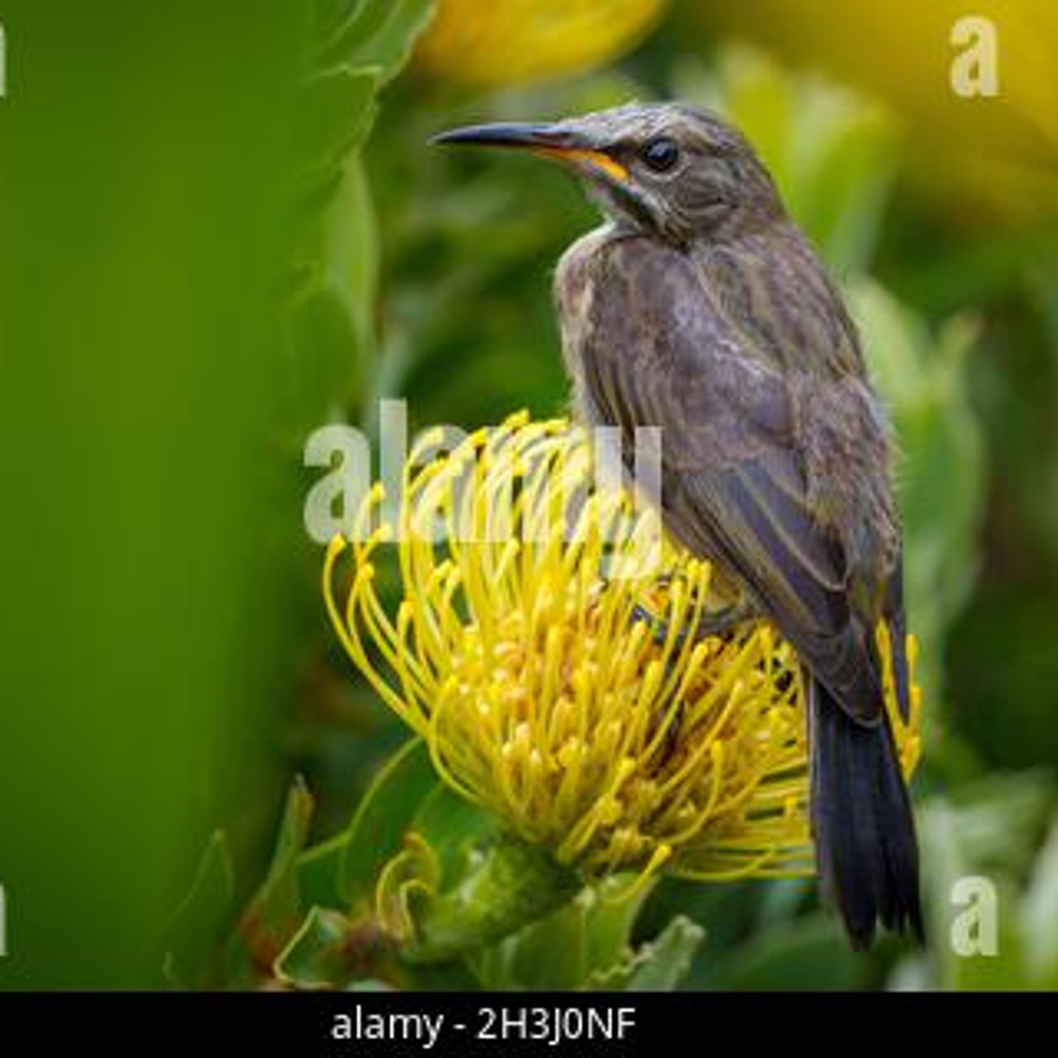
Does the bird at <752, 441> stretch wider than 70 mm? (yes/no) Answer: No.
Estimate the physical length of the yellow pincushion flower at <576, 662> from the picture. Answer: 102 mm.
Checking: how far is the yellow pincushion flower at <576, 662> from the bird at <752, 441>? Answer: 64 mm.
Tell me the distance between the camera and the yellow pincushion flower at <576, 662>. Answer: 681 mm.
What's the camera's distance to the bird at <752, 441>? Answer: 719 mm.
